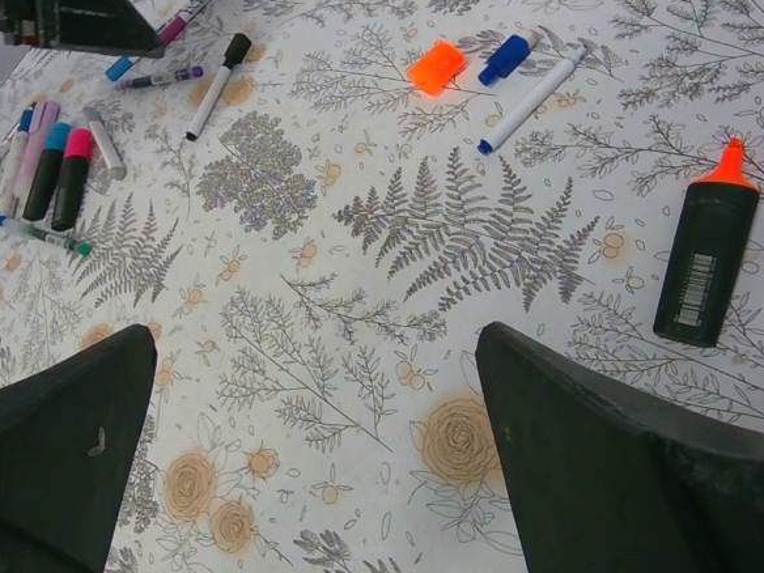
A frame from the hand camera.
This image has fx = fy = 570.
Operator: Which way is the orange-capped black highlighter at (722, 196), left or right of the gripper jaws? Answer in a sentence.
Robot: The orange-capped black highlighter is positioned to the gripper's right.
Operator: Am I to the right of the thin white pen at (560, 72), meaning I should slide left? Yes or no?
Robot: no
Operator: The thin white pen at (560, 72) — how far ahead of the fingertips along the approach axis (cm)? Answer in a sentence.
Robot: Along where the gripper points, the separation between its tips and the thin white pen at (560, 72) is 21.4cm.
